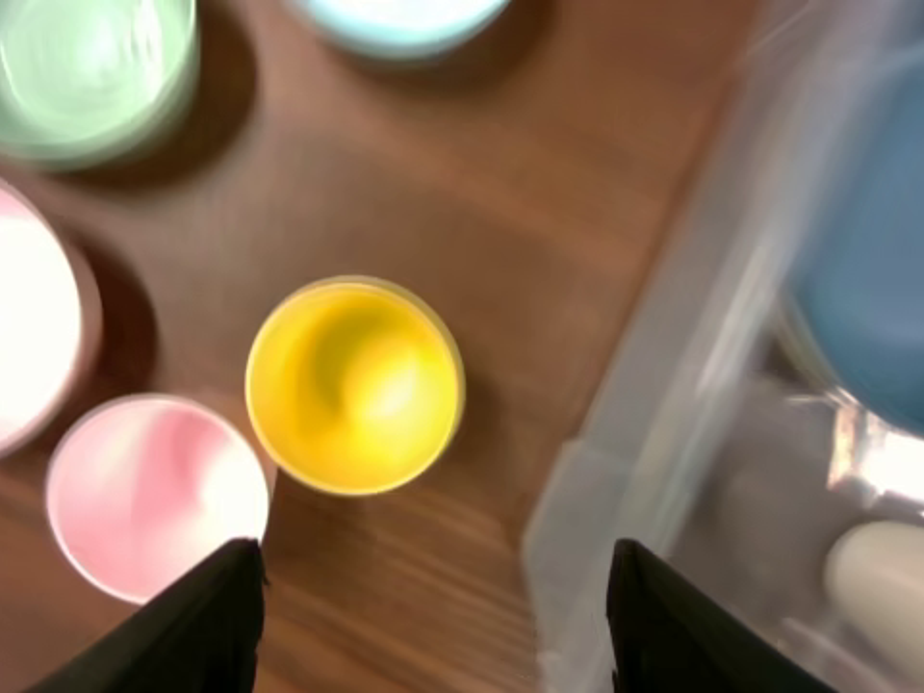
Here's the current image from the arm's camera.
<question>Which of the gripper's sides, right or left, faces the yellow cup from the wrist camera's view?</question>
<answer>left</answer>
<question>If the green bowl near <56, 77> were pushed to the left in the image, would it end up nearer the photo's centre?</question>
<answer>no</answer>
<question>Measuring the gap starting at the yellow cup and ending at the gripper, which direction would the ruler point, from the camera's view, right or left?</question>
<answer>right</answer>
